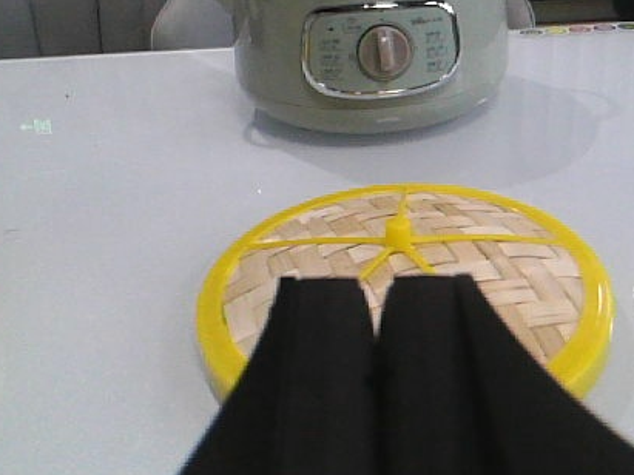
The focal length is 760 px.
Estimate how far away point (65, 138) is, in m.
0.663
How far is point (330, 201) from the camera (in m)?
0.494
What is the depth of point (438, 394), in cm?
9.1
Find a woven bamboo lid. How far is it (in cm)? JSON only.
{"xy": [543, 279], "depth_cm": 39.7}
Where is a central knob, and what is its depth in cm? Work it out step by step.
Pixel: (384, 45)
Edges: (384, 25), (384, 79)
Apparent size = 79 - 25 = 54 px
Physical size: about 4.0 cm
Distance from the camera = focal length * physical size / apparent size = 760 * 4.0 / 54 = 56.3 cm
